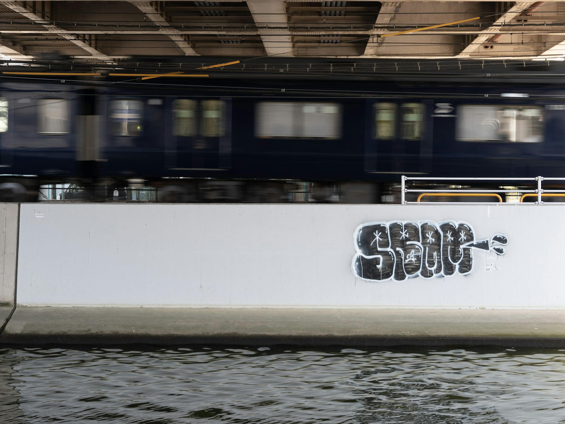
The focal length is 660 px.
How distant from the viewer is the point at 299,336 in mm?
10622

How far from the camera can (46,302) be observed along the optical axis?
11537 millimetres

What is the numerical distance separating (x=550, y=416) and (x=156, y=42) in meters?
26.1

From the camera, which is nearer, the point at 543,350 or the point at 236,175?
the point at 543,350

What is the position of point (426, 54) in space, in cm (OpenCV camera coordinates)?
(594, -651, 2721)

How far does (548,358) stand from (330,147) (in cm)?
910

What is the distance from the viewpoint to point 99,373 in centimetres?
884

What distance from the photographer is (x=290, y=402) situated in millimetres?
7718

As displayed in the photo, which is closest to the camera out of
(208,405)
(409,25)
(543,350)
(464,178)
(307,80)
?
(208,405)

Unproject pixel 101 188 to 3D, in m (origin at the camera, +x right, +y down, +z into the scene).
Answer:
(-5.07, -0.67, 18.53)

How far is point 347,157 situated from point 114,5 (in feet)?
39.6

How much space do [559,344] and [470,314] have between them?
4.80ft

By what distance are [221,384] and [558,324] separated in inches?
232

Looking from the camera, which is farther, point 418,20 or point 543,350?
point 418,20

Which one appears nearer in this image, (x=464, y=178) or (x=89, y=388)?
(x=89, y=388)

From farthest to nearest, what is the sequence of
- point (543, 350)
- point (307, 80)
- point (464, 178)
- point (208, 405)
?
point (307, 80) > point (464, 178) > point (543, 350) > point (208, 405)

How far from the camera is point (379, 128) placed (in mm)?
17578

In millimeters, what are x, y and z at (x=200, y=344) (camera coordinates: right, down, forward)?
(-1326, 2135, 10635)

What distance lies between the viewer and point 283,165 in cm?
1761

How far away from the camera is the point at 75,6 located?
24.6 metres

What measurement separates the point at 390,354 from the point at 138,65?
10984 millimetres

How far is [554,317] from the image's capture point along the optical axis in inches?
434

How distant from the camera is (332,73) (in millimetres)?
17407
